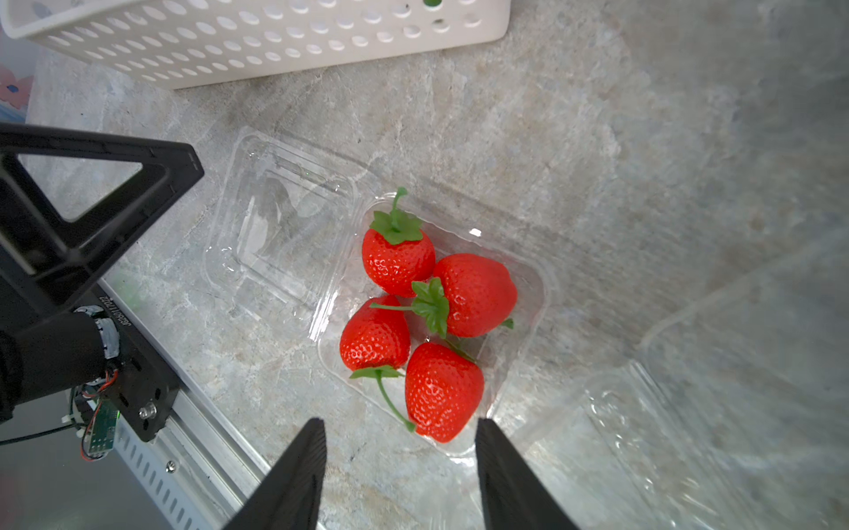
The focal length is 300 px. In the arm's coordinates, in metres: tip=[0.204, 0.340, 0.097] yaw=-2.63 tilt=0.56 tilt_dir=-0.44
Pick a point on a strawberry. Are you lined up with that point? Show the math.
Strawberry: at (399, 255)
Spot straight below the gripper: (441, 380)
Gap right in the image ≈ -0.022 m
Gap up in the image ≈ 0.055 m
Image right, in the arm's axes = (cos(yaw), sin(yaw)) = (cos(-2.63), sin(-2.63)) = (-0.872, -0.490)
Image up, in the arm's axes = (-sin(yaw), cos(yaw)) = (0.490, -0.872)
Move = gap right × image right + gap up × image up = -0.022 × (-0.872, -0.490) + 0.055 × (0.490, -0.872) = (0.046, -0.037) m
New position = tip + move = (0.204, 0.340) + (0.046, -0.037) = (0.250, 0.303) m
Length of the move = √(0.046² + (-0.037)²) = 0.059 m
Lined up (within 0.02 m)? 0.059 ≥ 0.02, so no
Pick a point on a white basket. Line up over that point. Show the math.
White basket: at (175, 43)
Spot straight below the gripper: (441, 380)
Gap right in the image ≈ -0.153 m
Gap up in the image ≈ 0.169 m
Image right, in the arm's axes = (cos(yaw), sin(yaw)) = (cos(-2.63), sin(-2.63)) = (-0.872, -0.490)
Image up, in the arm's axes = (-sin(yaw), cos(yaw)) = (0.490, -0.872)
Move = gap right × image right + gap up × image up = -0.153 × (-0.872, -0.490) + 0.169 × (0.490, -0.872) = (0.216, -0.072) m
New position = tip + move = (0.204, 0.340) + (0.216, -0.072) = (0.420, 0.268) m
Length of the move = √(0.216² + (-0.072)²) = 0.228 m
Lined up before the move (within 0.02 m)? 0.228 ≥ 0.02, so no
